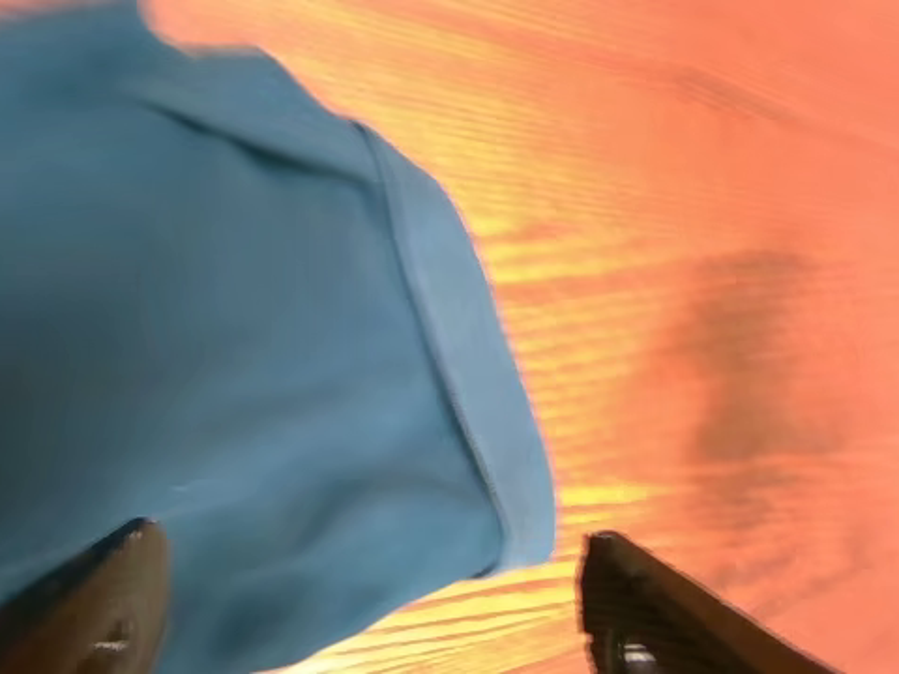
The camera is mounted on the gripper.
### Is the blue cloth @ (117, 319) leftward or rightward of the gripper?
Left

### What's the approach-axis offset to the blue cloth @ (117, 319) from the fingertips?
107 millimeters

